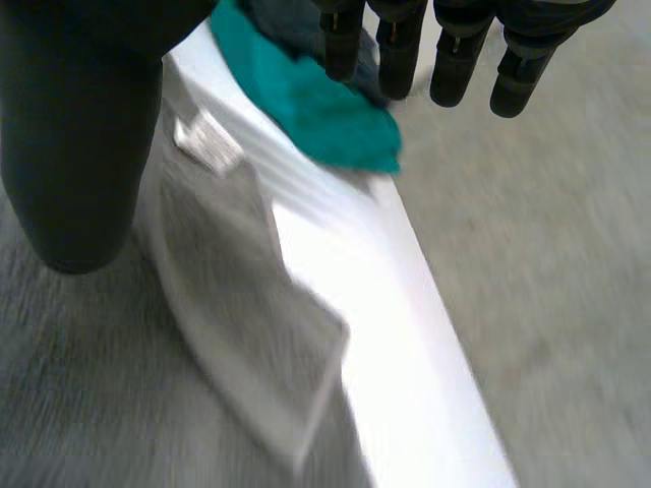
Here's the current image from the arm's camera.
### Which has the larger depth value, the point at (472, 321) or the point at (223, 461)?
The farther one is the point at (472, 321).

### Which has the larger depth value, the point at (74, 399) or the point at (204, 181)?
The farther one is the point at (204, 181).

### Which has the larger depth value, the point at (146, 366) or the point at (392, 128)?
The farther one is the point at (392, 128).

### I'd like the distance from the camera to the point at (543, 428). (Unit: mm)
560 mm or so.

